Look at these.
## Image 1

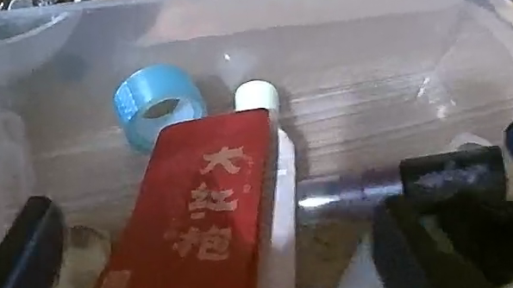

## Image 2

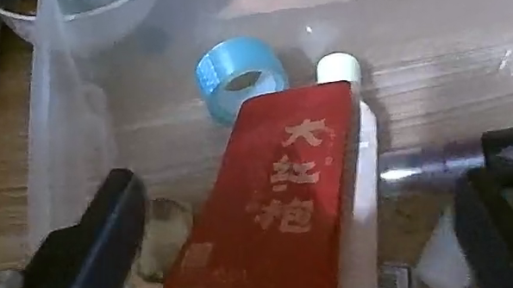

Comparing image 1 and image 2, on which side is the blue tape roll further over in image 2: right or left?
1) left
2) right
2) right
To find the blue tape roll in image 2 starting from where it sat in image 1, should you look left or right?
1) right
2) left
1) right
